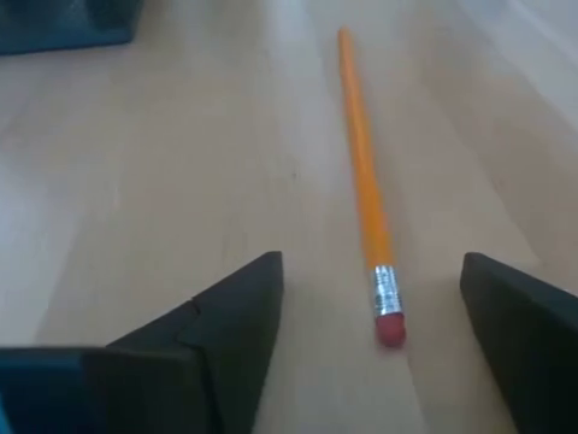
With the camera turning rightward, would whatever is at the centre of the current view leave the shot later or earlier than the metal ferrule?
Earlier
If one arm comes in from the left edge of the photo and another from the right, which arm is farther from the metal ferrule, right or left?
Left
